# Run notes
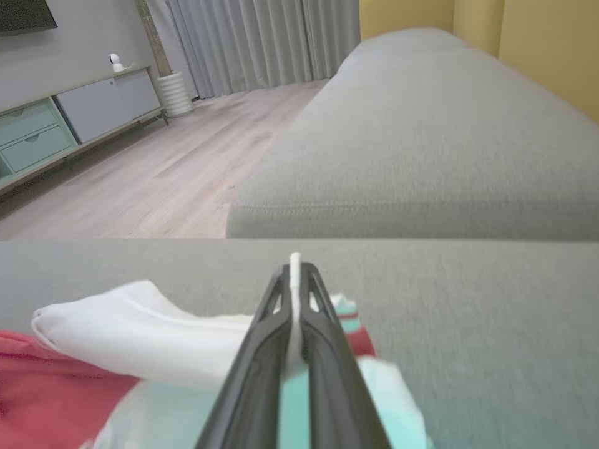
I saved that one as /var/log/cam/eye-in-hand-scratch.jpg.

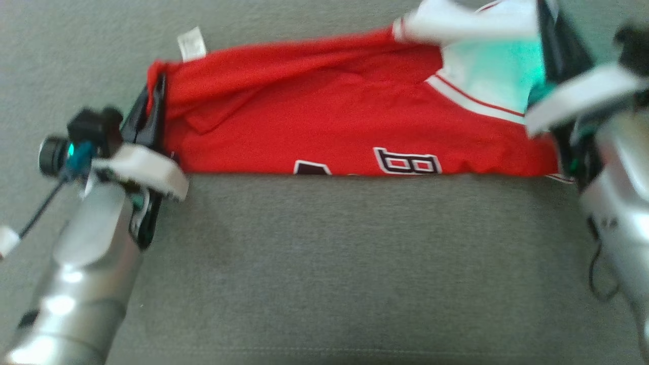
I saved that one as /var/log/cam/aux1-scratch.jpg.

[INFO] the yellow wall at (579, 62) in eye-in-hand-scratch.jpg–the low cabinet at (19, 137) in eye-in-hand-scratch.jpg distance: 236.0 cm.
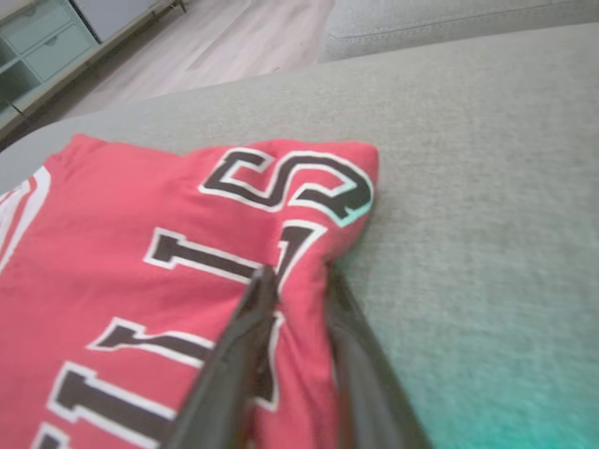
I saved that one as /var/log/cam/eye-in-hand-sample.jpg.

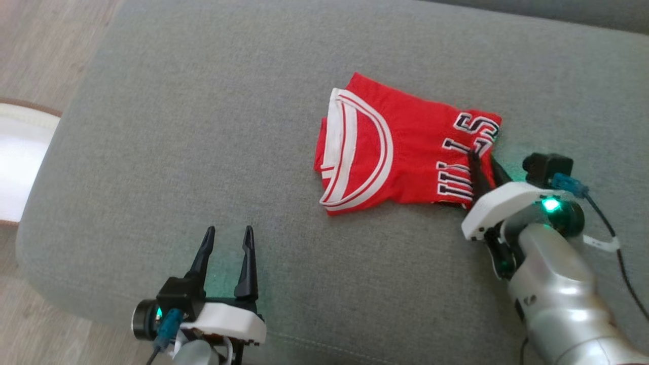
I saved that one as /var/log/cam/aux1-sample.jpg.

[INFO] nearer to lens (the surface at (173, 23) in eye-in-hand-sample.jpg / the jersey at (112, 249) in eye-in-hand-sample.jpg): The jersey at (112, 249) in eye-in-hand-sample.jpg.
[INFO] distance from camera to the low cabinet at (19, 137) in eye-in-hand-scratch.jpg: 167.5 cm.
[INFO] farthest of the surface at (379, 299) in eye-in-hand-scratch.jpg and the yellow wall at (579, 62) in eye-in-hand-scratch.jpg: The yellow wall at (579, 62) in eye-in-hand-scratch.jpg.
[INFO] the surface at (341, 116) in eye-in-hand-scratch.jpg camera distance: 62.0 cm.
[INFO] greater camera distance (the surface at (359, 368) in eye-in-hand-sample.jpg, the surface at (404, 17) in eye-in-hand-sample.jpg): The surface at (404, 17) in eye-in-hand-sample.jpg.
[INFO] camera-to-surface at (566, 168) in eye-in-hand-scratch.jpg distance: 34.8 cm.
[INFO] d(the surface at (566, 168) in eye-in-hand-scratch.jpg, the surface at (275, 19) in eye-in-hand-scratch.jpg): 343.2 cm.
